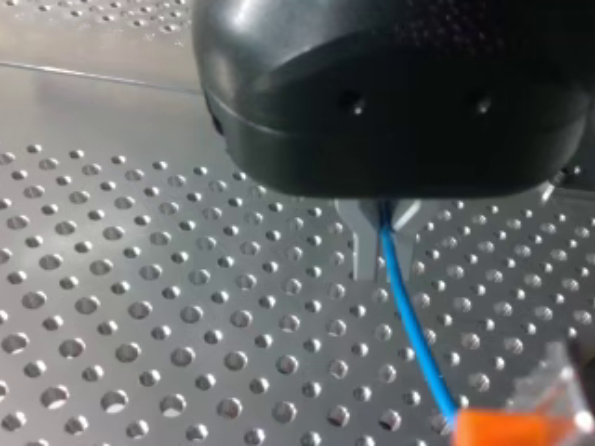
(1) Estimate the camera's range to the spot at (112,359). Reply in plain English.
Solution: About 22 cm from the camera.
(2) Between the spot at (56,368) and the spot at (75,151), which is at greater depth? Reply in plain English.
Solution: The spot at (75,151) is the farther one.
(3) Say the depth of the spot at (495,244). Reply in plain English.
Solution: The camera is 29 cm from the spot at (495,244).
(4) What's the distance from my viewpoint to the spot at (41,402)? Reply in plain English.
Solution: About 20 cm from the camera.
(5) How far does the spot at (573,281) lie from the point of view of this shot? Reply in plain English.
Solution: 28 cm or so.
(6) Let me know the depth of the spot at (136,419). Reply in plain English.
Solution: Maybe 20 cm.
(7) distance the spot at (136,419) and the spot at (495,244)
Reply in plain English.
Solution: About 19 cm apart.
